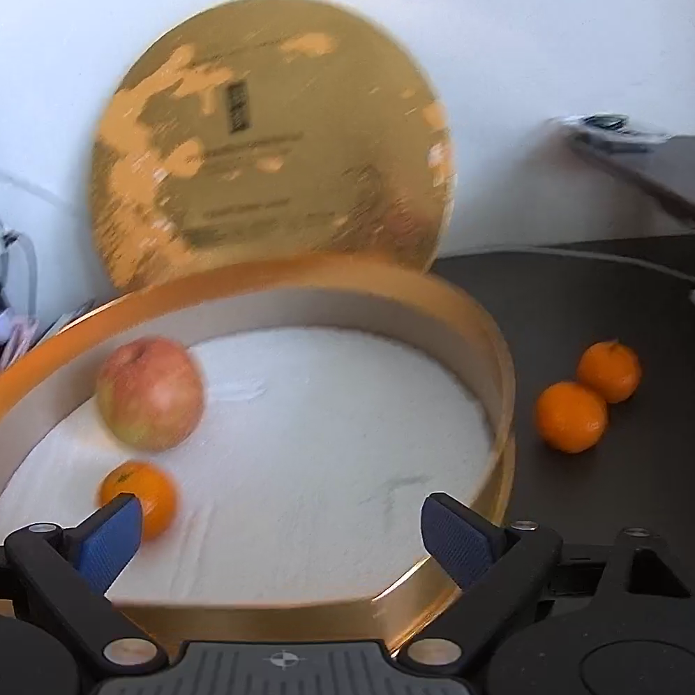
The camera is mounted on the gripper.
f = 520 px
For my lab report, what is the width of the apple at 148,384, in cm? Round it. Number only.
7
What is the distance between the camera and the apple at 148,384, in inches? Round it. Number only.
13
